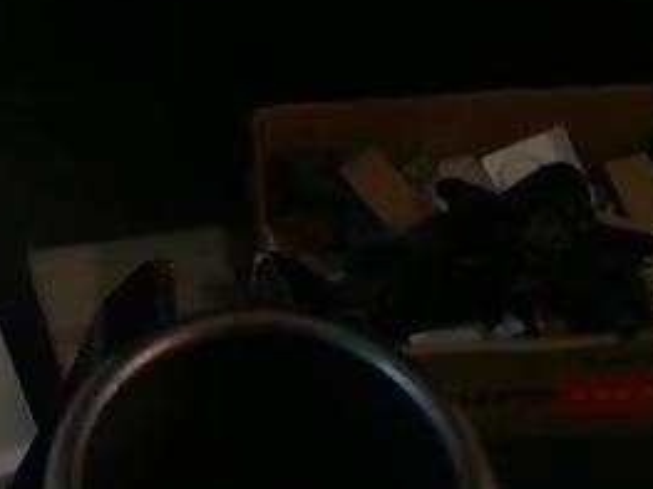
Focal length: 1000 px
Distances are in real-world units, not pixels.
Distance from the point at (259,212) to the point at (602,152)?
Around 34.1 centimeters.
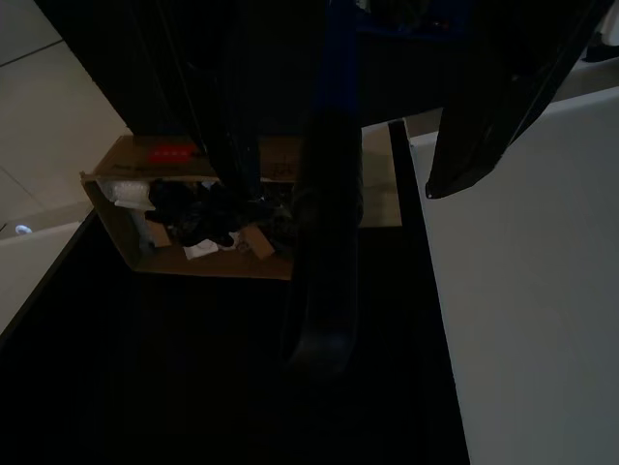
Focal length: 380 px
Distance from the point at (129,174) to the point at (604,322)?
Around 77.3 centimeters.
